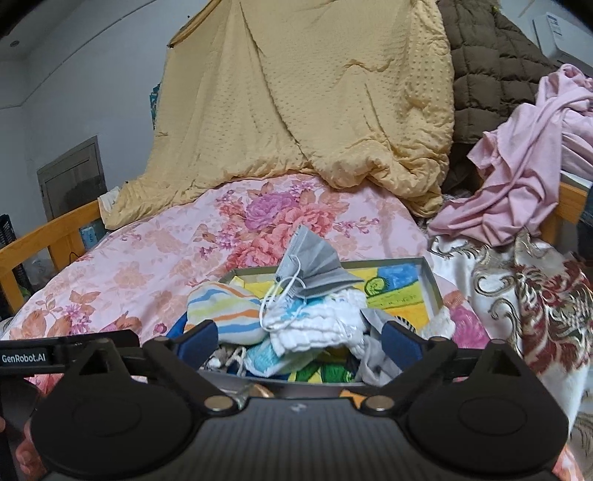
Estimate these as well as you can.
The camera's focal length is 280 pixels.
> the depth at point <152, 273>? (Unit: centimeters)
About 51.2 centimeters
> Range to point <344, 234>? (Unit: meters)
About 0.578 meters
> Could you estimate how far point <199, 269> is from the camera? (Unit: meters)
About 0.537 meters
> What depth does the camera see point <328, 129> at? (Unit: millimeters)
About 744 millimeters
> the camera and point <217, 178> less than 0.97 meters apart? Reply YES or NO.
YES
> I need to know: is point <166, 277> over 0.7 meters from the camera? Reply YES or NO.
NO
